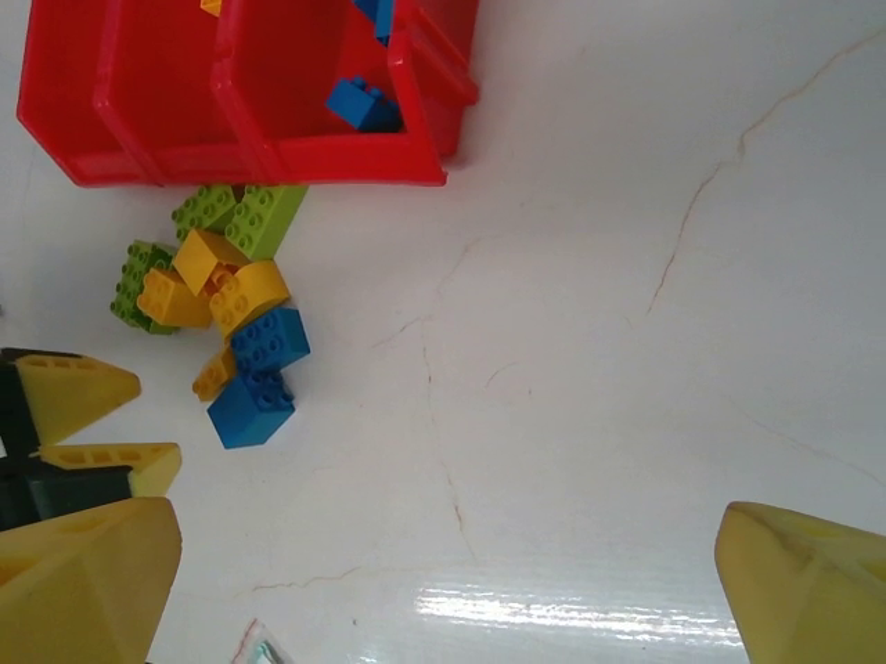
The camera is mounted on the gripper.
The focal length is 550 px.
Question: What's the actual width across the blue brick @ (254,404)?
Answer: Roughly 5.4cm

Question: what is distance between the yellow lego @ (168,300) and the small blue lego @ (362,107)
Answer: Roughly 19.0cm

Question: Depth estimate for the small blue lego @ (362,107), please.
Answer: Roughly 30.4cm

